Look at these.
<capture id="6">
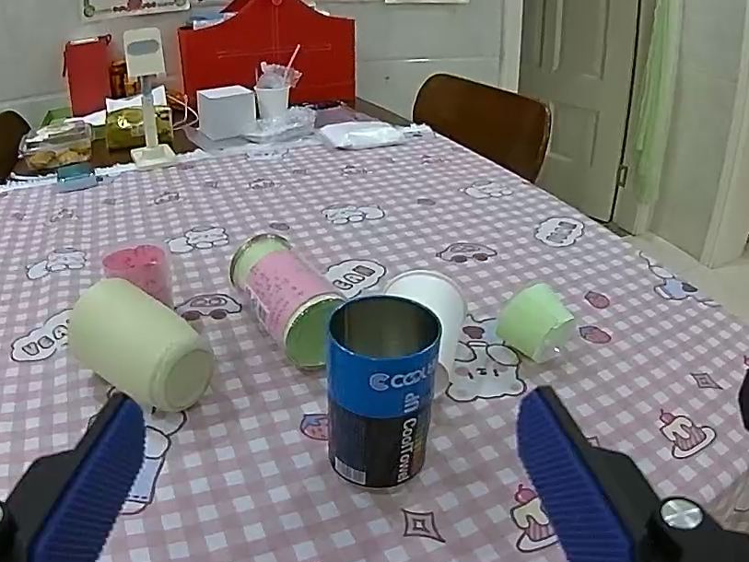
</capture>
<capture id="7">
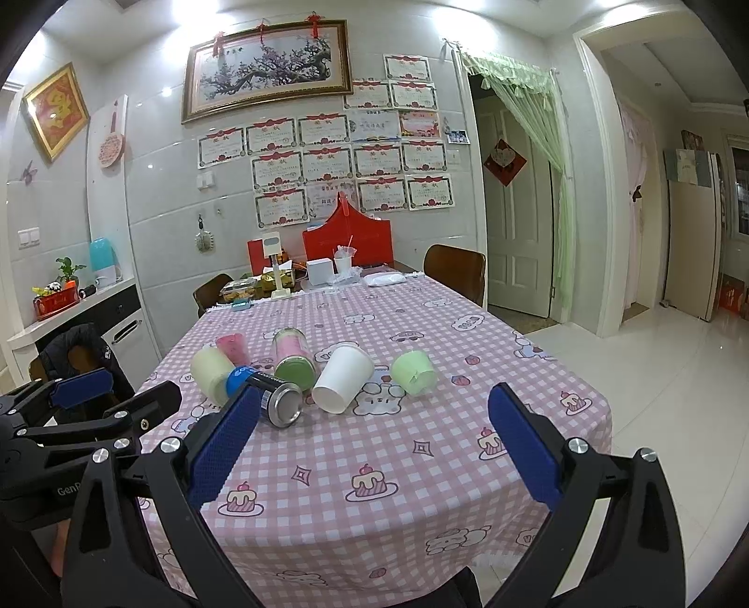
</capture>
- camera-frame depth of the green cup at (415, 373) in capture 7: 38.7 cm
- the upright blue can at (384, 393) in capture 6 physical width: 6.2 cm
